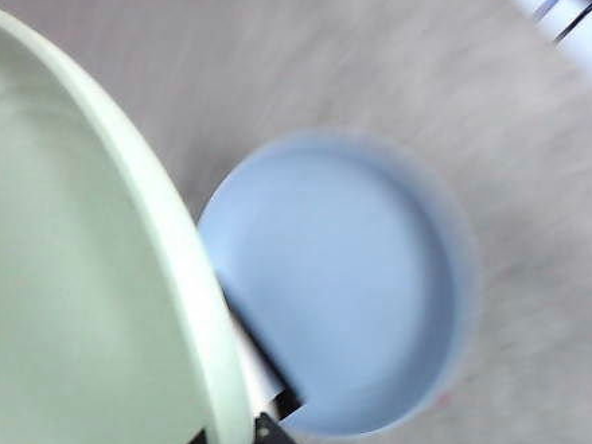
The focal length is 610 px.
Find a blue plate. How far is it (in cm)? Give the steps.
Location: (341, 249)
Opposite edges: (290, 137), (413, 410)
Apparent span = √((413 − 290)² + (410 − 137)²) = 299 px
True span ≈ 18.8 cm
Depth = focal length × true span / apparent span = 610 × 18.8 / 299 = 38.4 cm
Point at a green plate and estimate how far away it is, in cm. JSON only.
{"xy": [57, 353], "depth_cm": 18.3}
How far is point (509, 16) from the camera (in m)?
0.742
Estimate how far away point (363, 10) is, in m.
0.676
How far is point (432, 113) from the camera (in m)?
0.645
